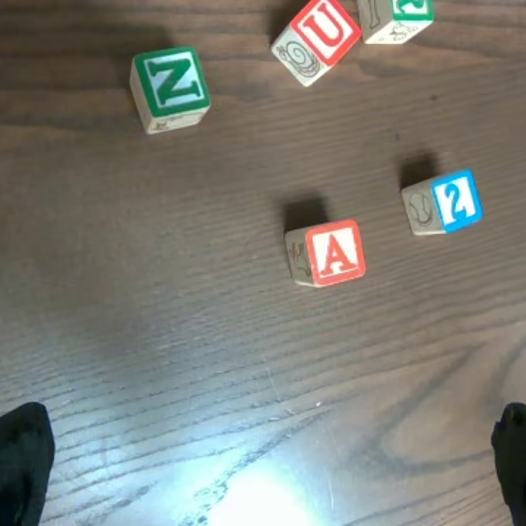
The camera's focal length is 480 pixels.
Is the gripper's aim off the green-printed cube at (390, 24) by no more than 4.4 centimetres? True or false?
False.

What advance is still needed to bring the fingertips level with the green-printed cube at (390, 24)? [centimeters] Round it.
22 centimetres from the fingertips.

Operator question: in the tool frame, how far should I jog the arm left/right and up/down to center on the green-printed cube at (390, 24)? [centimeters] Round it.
Go 7 centimetres right and 8 centimetres up.

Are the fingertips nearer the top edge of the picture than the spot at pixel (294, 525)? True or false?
True.

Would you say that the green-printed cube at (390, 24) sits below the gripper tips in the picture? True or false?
False.

